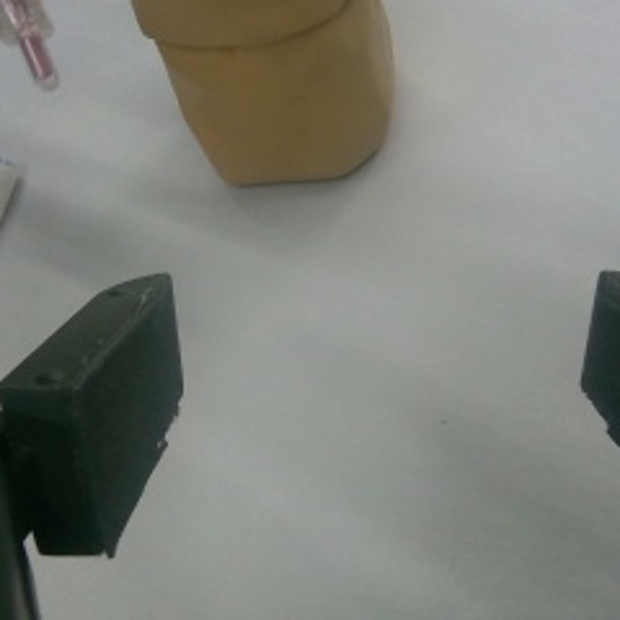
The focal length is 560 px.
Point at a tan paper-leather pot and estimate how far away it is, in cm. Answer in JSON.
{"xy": [277, 63], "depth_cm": 15.0}
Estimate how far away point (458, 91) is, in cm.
20.8
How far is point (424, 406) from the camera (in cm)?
14.7
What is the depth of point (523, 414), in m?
0.14
